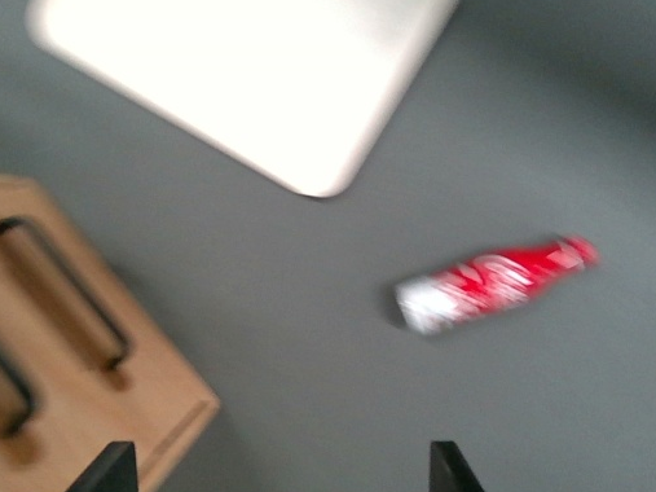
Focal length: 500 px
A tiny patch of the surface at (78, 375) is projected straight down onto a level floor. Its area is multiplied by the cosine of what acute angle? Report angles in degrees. 89 degrees
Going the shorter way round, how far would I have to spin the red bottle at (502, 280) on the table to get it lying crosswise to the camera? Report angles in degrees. 20 degrees
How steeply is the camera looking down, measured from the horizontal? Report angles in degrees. 84 degrees
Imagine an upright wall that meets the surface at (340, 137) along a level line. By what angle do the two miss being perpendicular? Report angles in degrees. 0 degrees
